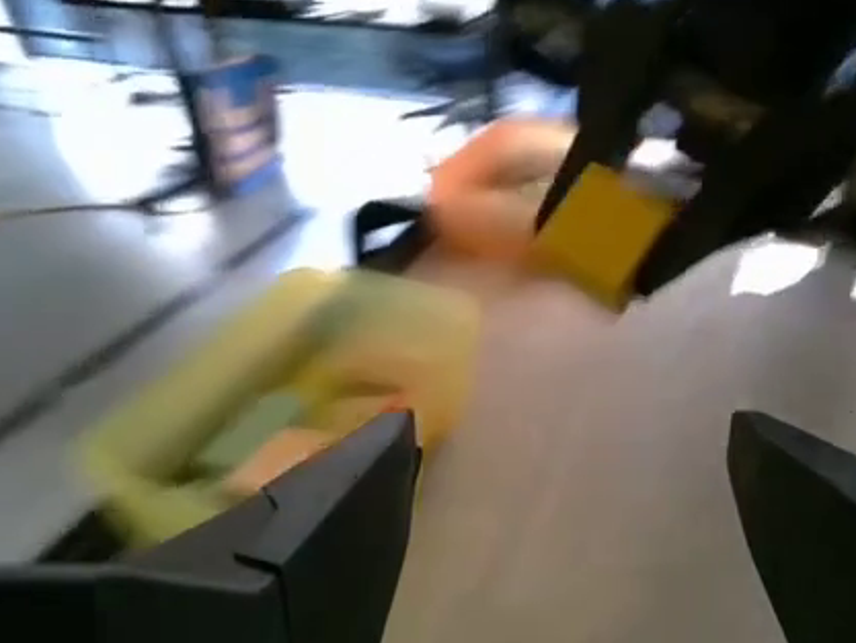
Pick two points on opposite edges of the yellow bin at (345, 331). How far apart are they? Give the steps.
Actual size ~ 20.1 cm
Opposite edges: (85, 451), (476, 326)
Size in the image = sqrt((476 - 85)**2 + (451 - 326)**2) = 410 px
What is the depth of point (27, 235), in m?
2.410
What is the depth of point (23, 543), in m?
1.329
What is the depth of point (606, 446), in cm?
38.4
